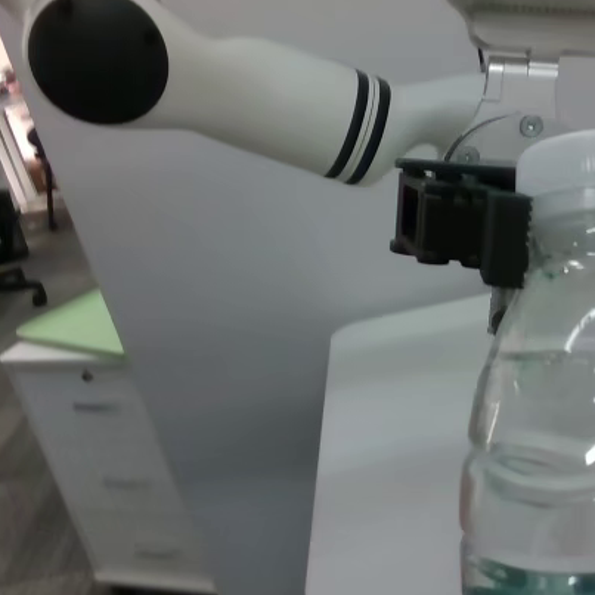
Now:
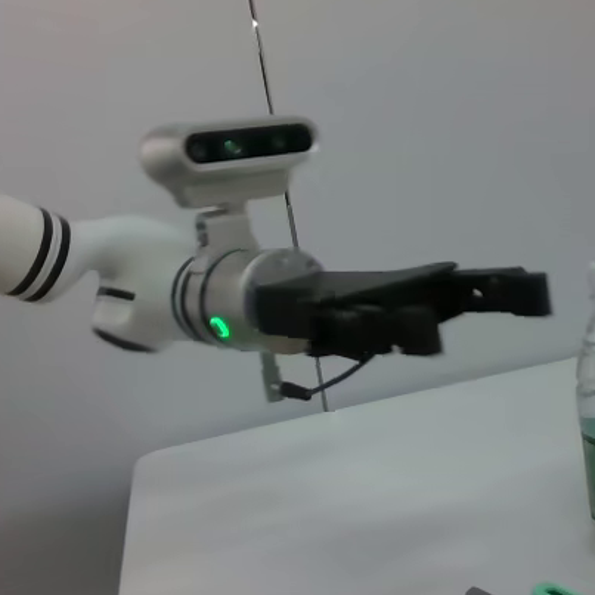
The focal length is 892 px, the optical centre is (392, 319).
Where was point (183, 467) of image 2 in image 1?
[376, 348]
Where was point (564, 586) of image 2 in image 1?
out of view
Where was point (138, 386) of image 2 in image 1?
[330, 261]
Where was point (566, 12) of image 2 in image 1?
out of view
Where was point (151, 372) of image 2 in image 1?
[342, 247]
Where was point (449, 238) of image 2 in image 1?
out of view
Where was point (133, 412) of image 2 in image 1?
[327, 286]
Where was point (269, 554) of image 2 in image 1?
[457, 471]
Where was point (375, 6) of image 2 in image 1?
out of view
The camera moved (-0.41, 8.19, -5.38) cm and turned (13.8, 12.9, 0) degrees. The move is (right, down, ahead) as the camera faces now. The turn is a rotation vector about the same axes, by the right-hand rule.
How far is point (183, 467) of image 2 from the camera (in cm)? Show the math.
In image 1: (376, 348)
Lens distortion: small
Without the rotation = (376, 348) rotated by (-13.8, -12.9, 0) degrees = (165, 574)
Shift in y = 574 - 467 = 107 px
Pixels from centre = 574 - 319 = 255 px
Depth = (focal length * move down - pixels from centre * move ahead) / shift = (892 * 8.19 - 255 * (-5.38)) / 107 = (7305.48 - (-1371.9)) / 107 = 8677.38 / 107 = 81.1 cm
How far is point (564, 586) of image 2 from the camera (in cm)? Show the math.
In image 1: out of view, so can't triangulate
Estimated depth ≈ 50.6 cm
